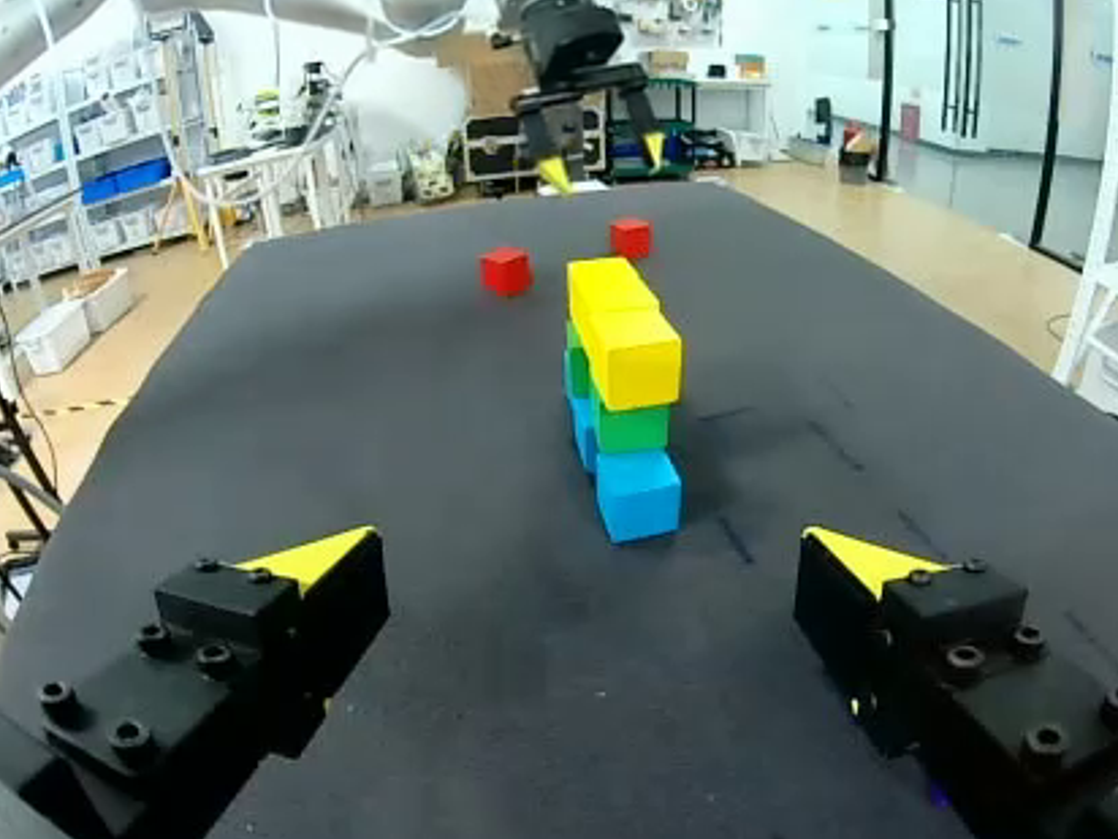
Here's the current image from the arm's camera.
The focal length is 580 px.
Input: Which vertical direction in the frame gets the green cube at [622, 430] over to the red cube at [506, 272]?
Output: up
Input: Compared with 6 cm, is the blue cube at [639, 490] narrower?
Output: yes
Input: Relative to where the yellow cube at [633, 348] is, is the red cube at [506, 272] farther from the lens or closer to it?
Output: farther
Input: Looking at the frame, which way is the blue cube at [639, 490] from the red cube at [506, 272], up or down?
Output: down
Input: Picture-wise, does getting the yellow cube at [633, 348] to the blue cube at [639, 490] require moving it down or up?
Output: down
